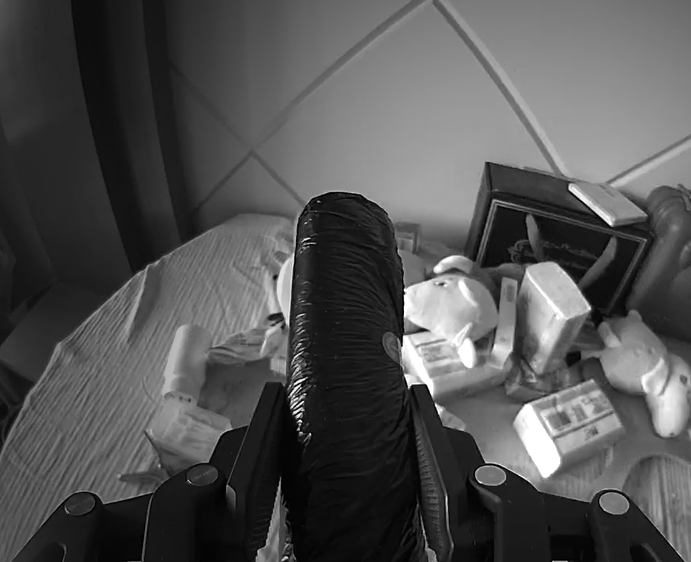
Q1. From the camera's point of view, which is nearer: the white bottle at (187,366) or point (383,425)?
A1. It's point (383,425).

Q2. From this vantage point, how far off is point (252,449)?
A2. The depth is 8.8 centimeters.

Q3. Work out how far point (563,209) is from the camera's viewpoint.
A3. Maybe 54.2 centimeters.

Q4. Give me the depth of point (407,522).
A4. 8.8 centimeters or so.

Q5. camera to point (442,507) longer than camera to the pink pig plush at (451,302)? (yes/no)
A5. no

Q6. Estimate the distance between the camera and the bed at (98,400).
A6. I'd estimate 47.6 centimeters.

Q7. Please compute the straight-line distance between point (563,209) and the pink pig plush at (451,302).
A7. approx 24.6 centimeters

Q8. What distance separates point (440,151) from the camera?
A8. Roughly 66.8 centimeters.

